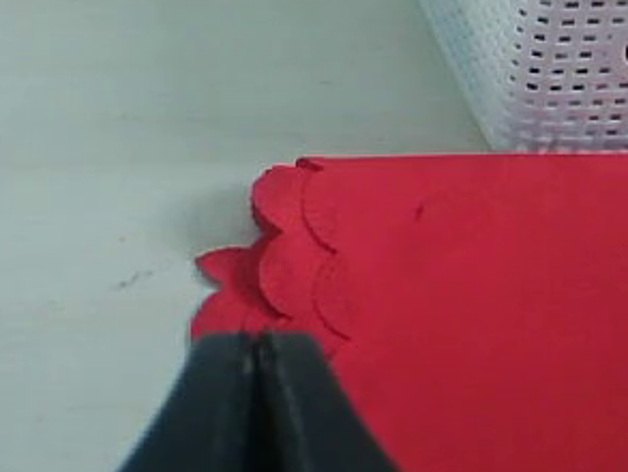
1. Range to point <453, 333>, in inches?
14.0 inches.
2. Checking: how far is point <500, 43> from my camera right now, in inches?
16.3 inches.
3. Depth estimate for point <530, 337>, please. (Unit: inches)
14.1 inches.
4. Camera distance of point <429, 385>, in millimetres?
341 millimetres.
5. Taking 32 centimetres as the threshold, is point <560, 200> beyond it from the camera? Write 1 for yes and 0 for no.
1
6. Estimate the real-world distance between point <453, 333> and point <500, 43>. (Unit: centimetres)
12.4 centimetres.
